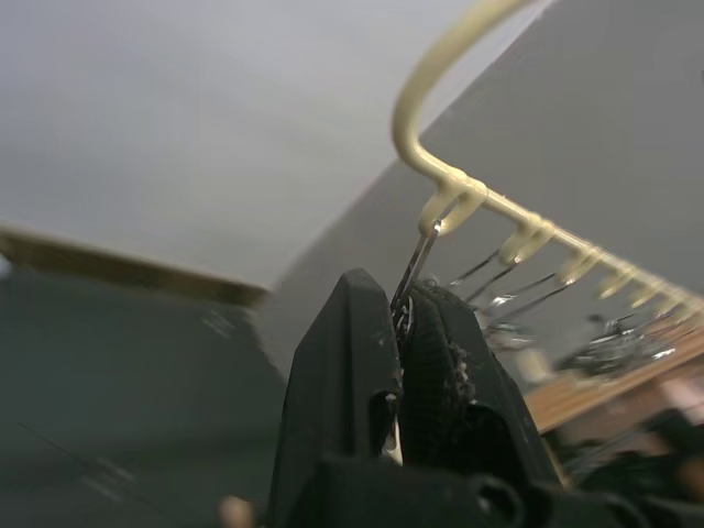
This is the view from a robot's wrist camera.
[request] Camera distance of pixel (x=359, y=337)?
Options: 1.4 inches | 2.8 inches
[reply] 2.8 inches
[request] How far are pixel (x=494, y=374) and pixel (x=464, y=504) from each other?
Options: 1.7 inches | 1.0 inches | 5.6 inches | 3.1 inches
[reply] 1.0 inches
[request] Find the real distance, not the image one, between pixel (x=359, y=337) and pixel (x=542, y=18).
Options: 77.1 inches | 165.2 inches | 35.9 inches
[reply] 35.9 inches
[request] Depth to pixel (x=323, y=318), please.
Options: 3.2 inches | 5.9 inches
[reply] 3.2 inches
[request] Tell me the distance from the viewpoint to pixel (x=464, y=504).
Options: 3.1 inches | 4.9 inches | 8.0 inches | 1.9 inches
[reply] 1.9 inches
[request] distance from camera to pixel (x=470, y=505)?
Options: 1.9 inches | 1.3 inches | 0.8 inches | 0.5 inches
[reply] 1.9 inches
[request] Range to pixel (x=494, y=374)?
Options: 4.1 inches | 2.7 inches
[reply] 2.7 inches
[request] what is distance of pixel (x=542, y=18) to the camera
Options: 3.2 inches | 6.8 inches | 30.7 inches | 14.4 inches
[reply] 30.7 inches
